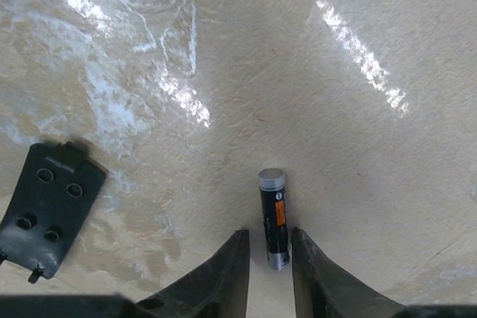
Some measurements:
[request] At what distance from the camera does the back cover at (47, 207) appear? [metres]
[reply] Approx. 0.140 metres.
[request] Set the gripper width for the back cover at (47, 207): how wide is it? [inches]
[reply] Approx. 1.1 inches.
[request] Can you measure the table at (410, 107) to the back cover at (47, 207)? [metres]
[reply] Approx. 0.143 metres.
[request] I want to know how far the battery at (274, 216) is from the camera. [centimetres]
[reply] Approx. 13.8 centimetres.
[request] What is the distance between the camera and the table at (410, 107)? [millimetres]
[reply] Approx. 125 millimetres.
